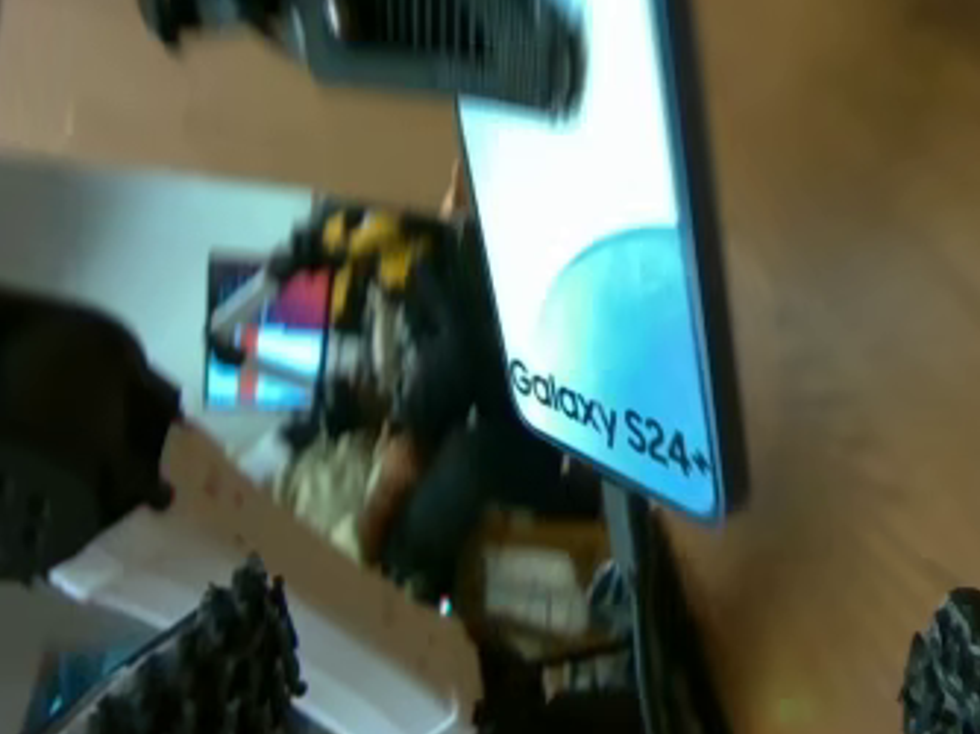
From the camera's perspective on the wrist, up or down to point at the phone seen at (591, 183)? Up
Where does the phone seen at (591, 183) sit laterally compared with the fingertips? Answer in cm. 0.8 cm to the left
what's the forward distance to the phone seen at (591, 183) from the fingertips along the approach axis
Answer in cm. 9.1 cm
